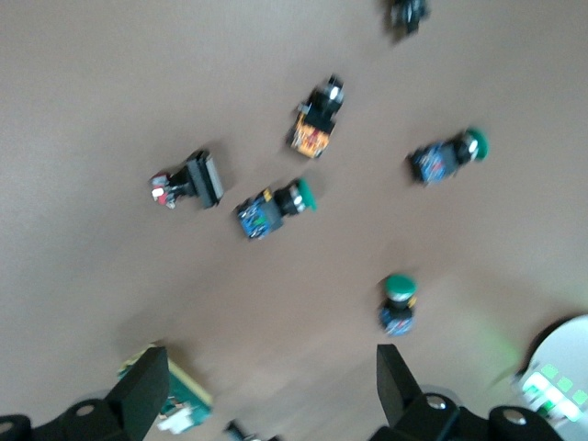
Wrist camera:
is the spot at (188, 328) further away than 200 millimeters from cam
yes
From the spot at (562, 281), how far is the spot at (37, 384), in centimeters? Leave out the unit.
73
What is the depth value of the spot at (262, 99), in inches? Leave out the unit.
14
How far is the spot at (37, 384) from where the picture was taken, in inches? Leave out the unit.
16
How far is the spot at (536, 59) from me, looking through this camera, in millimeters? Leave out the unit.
391
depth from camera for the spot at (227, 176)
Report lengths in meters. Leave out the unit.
0.36
